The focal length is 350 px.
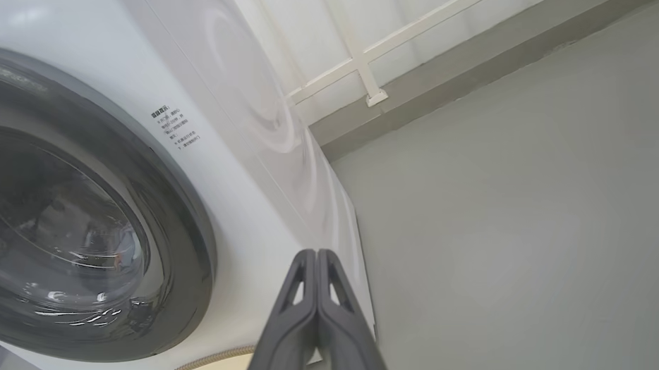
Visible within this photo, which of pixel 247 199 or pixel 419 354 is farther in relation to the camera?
pixel 419 354

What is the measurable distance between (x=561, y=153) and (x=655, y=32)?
0.427m

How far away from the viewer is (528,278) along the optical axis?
1.673 ft

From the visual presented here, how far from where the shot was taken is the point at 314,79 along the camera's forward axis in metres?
1.055

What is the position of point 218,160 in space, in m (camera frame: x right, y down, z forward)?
(-0.119, -0.026, 0.357)

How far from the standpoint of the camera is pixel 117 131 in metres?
0.304

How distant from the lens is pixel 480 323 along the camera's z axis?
49.1cm

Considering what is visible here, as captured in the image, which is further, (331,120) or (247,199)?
(331,120)

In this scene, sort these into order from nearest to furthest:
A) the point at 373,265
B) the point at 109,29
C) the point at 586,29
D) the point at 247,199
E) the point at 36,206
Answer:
the point at 109,29 < the point at 247,199 < the point at 36,206 < the point at 373,265 < the point at 586,29

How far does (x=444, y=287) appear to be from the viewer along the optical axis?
566mm

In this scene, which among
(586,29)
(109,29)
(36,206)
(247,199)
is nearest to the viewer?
(109,29)

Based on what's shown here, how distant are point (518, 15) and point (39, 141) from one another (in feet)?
4.027

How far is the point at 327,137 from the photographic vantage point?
107.7cm

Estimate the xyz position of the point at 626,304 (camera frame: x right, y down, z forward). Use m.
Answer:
(0.356, 0.144, 0.421)

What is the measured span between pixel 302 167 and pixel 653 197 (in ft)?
1.686

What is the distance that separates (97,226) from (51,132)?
0.244m

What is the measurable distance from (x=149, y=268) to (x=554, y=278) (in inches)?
21.52

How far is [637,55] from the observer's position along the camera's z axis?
771mm

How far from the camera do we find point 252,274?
0.444 metres

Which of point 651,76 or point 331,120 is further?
point 331,120

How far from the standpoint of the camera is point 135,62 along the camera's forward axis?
0.303 metres

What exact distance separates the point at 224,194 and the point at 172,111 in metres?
0.103

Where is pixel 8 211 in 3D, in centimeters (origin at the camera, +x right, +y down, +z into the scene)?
(-48.4, 3.9, 46.8)
